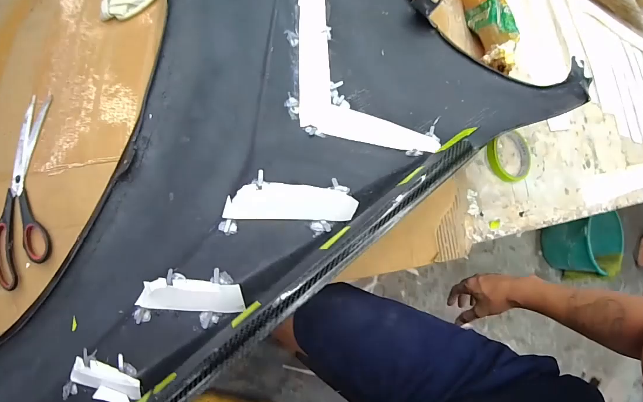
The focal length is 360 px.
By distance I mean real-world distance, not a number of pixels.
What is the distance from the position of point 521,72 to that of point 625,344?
0.53m

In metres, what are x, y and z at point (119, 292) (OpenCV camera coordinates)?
(-0.231, 0.094, 0.349)

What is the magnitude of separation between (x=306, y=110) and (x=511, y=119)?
26.9 centimetres

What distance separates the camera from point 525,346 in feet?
3.65

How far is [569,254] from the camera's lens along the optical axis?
42.47 inches

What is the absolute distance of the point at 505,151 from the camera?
544 mm

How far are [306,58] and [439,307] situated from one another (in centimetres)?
87.5

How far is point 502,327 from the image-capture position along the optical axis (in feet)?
3.64

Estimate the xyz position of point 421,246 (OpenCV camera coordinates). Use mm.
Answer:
(133, 61, 464)

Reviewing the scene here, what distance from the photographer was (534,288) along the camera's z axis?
1.375ft

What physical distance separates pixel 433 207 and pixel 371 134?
139mm

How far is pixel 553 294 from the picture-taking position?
1.270 ft

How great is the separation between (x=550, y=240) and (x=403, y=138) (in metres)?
1.09

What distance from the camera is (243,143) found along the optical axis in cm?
41.1

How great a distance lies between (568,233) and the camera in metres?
1.07

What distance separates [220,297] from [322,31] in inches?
14.33

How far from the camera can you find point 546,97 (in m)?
0.44

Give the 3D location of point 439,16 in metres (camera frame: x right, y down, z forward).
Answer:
(0.186, -0.320, 0.535)
